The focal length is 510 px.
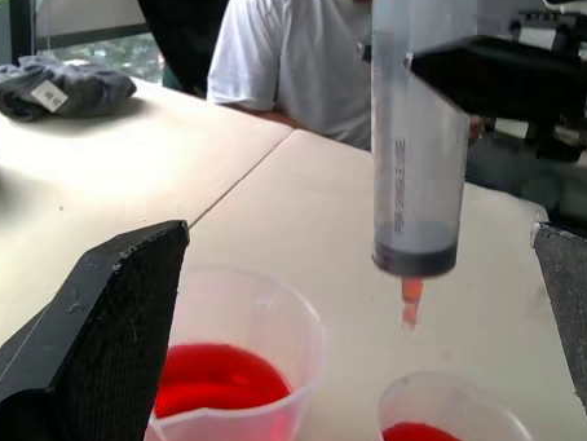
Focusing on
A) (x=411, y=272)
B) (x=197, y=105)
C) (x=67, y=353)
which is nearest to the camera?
(x=67, y=353)

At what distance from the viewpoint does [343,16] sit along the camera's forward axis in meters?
0.940

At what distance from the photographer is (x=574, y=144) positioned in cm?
21.4

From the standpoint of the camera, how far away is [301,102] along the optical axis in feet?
3.287

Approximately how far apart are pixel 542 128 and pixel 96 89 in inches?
22.26

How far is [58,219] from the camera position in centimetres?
44.8

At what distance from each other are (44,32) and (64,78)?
530 millimetres

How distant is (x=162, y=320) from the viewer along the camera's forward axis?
88mm

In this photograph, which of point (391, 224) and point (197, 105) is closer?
point (391, 224)

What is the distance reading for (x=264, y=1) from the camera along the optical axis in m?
0.926

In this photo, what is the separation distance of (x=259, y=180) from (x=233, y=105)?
0.454 metres

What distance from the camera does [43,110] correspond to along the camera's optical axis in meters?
0.596

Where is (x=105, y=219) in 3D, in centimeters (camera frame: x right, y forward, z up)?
(-16.8, 46.3, 0.1)

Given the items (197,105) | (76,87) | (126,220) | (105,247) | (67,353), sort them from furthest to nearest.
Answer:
1. (197,105)
2. (76,87)
3. (126,220)
4. (105,247)
5. (67,353)

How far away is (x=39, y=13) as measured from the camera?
1005mm

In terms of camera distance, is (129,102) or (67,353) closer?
(67,353)

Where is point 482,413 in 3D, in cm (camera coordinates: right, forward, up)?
(9.3, 25.0, -9.5)

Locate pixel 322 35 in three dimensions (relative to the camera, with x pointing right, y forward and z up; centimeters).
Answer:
(5.5, 94.9, 34.8)

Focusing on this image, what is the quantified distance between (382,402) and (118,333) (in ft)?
0.651

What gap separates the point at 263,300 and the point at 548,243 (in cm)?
19.0

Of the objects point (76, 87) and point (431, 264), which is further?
point (76, 87)

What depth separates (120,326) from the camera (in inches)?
2.85

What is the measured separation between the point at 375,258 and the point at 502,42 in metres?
0.108
